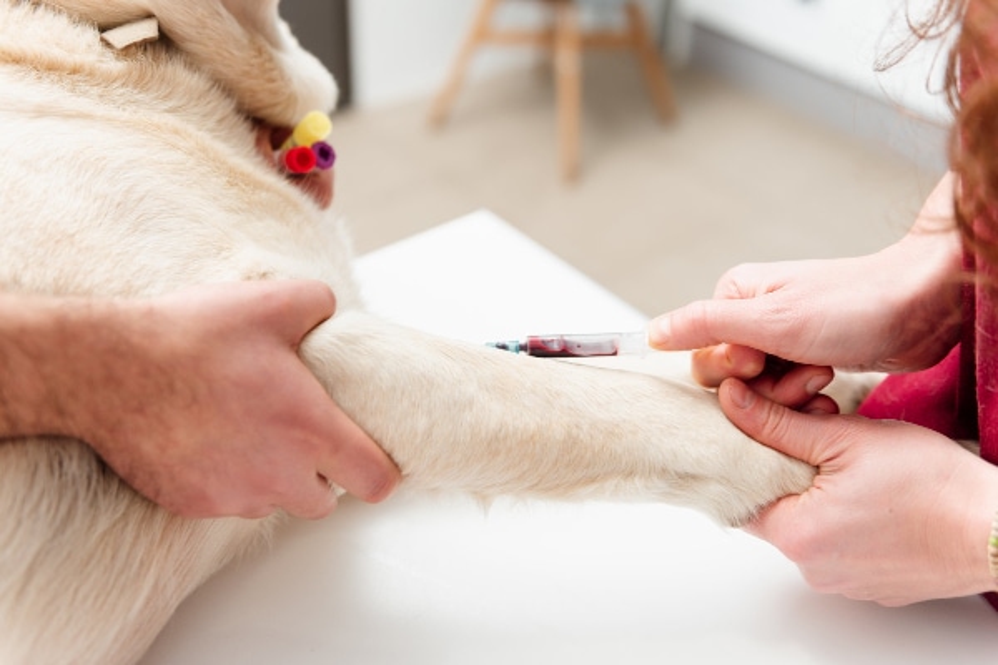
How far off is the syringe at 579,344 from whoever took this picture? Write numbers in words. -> Sixty-five centimetres.
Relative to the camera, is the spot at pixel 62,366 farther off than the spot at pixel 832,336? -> Nope.
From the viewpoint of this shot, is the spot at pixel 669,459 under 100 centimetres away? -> Yep.
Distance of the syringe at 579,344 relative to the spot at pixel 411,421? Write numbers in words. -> Twelve centimetres.
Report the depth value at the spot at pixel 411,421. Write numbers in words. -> Fifty-six centimetres.
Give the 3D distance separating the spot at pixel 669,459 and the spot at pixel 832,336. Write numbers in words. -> Ten centimetres.
